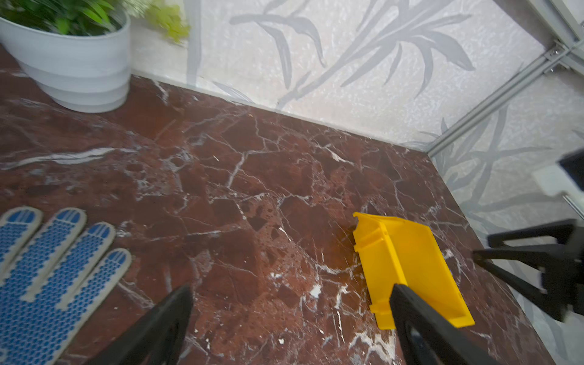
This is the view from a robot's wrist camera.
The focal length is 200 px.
> Depth of the bin located at x=410, y=252 from the viewer?
[1] 388 mm [2] 217 mm [3] 121 mm
[1]
> Work out how far the surface at x=248, y=227 is from the bin located at x=410, y=252.
[1] 796 mm [2] 306 mm [3] 494 mm [4] 190 mm
[2]
> Say the depth of the surface at x=248, y=227.
[1] 207 mm [2] 313 mm
[2]
> Let me know the depth of the surface at x=512, y=206.
[1] 2644 mm [2] 1229 mm [3] 571 mm [4] 265 mm
[3]
> Looking at this photo, is the surface at x=213, y=231 or the surface at x=235, y=342 farther from where the picture was taken?
[1] the surface at x=235, y=342 [2] the surface at x=213, y=231
[2]
> how far away is the surface at x=90, y=300 from the camera in this shot
[1] 201 mm [2] 119 mm [3] 340 mm [4] 576 mm
[1]
> Depth reading at the surface at x=124, y=263?
[1] 48 mm [2] 104 mm [3] 226 mm [4] 491 mm
[3]
> What's the camera's distance to the surface at x=220, y=266?
[1] 269 mm [2] 187 mm
[1]
